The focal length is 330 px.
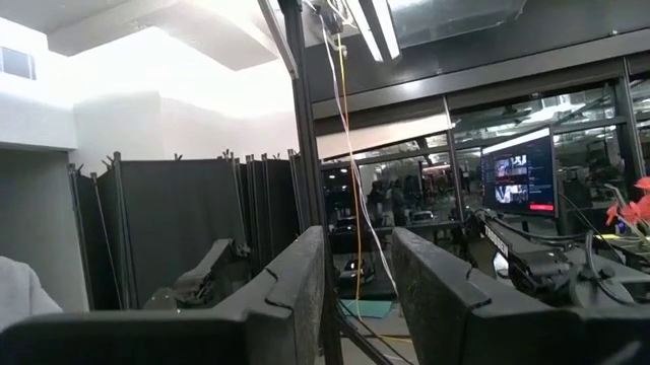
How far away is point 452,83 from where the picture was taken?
3530 millimetres

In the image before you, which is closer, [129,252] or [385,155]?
[129,252]

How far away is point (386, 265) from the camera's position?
3.863m

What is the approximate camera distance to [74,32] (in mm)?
2851

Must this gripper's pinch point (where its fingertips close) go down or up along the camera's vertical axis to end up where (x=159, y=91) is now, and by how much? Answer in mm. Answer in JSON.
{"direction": "up", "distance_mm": 813}

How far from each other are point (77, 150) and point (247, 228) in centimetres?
168.2

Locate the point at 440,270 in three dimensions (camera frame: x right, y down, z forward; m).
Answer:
(0.024, 0.020, 0.074)

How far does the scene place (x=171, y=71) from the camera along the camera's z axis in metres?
2.950

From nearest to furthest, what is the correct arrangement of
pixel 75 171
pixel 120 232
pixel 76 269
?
pixel 120 232
pixel 75 171
pixel 76 269

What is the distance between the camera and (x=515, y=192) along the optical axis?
133.5cm

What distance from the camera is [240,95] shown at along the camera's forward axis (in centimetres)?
341.1

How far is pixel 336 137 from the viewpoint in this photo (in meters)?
3.851

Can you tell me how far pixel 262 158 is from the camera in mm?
3147

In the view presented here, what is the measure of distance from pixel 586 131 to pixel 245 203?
3568mm

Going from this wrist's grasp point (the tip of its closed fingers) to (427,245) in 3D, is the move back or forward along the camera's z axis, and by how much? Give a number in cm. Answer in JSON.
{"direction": "back", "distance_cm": 2.0}

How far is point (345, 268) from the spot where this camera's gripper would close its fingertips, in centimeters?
385.6

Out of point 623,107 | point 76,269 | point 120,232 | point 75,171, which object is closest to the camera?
point 120,232

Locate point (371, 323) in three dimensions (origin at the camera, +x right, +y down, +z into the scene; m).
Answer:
(0.403, 1.431, 3.322)

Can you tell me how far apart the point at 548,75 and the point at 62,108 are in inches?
186.41

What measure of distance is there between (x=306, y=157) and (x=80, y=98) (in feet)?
10.362

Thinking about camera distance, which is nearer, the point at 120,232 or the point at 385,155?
the point at 120,232

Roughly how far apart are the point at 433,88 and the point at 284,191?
1.942m

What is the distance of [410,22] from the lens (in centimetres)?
321.2

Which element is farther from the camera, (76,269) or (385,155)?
(385,155)

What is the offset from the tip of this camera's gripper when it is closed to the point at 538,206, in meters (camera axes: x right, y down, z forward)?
(0.738, 0.067, 1.071)

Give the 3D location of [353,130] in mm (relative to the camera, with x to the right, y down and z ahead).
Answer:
(261, -608, 3813)

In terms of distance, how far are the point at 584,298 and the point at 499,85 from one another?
12.187ft
